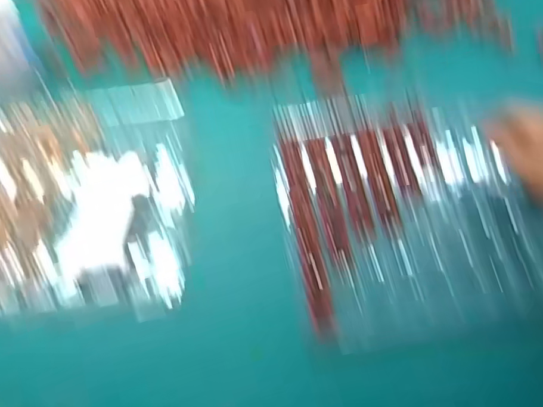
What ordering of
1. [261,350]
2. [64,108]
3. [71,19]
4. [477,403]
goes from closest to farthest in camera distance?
[477,403], [261,350], [64,108], [71,19]

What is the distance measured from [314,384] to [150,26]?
54.4 centimetres

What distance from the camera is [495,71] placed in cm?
63.3

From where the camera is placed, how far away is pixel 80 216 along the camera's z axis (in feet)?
1.901

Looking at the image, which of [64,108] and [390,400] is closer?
[390,400]

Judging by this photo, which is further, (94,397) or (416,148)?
(416,148)

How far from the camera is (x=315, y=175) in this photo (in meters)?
0.588

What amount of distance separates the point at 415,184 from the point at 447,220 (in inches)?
2.26

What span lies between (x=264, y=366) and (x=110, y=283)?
20.0 centimetres

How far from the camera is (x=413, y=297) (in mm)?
517

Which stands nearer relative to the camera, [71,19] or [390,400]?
[390,400]

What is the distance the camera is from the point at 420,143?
0.587m

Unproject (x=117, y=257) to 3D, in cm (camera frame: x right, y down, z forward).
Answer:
(-17.6, 6.0, 55.0)

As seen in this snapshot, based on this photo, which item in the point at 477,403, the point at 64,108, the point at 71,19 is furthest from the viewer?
the point at 71,19

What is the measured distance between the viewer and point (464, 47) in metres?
0.665

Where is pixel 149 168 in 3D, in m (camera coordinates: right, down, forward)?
(-0.156, -0.047, 0.606)

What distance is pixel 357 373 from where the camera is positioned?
54.7 centimetres

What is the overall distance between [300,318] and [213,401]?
0.131m

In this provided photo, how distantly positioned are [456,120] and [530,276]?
0.682ft

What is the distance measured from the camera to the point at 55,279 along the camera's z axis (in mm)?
549

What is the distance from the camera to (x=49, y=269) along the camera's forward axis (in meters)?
0.553

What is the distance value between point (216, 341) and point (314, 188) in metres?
0.213

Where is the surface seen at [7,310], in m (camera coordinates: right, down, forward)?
(-0.294, 0.118, 0.543)
